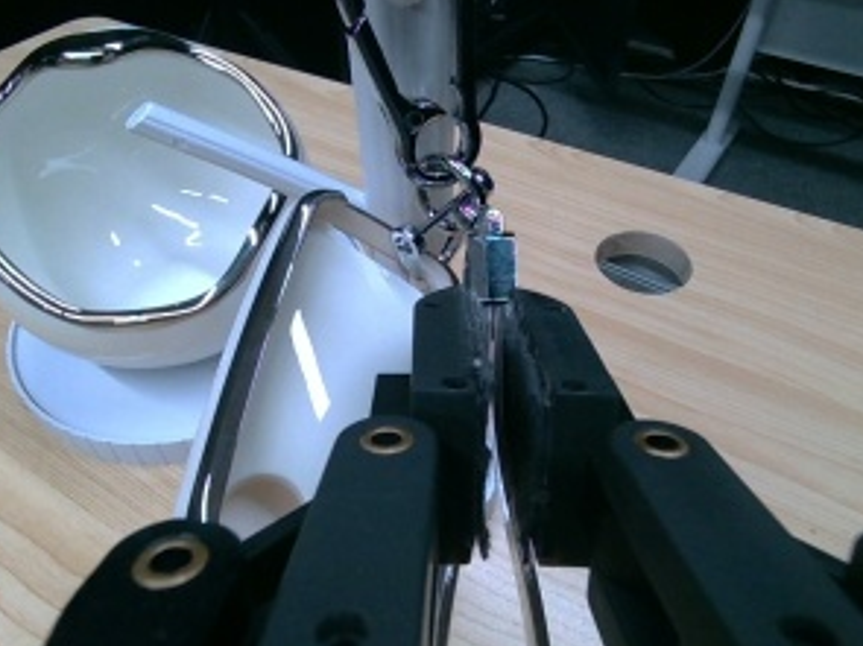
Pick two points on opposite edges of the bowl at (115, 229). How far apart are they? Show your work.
True size ≈ 12.4 cm
Edge pixels: (47, 340), (181, 41)
Size in pixels = √((181 − 47)² + (340 − 41)²) = 328 px
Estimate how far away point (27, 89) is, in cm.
23.9
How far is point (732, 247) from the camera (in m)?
0.34
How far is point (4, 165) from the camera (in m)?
0.24
